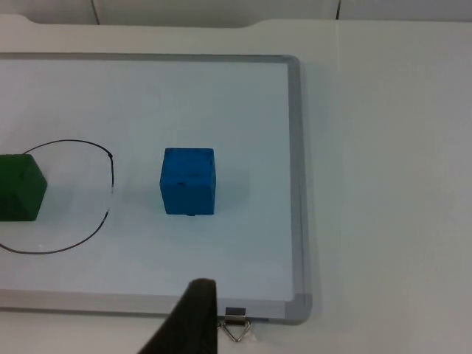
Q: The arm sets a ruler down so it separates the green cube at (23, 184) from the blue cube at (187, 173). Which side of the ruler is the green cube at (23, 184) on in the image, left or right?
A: left
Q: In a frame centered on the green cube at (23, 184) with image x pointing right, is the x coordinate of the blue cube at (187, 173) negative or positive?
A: positive
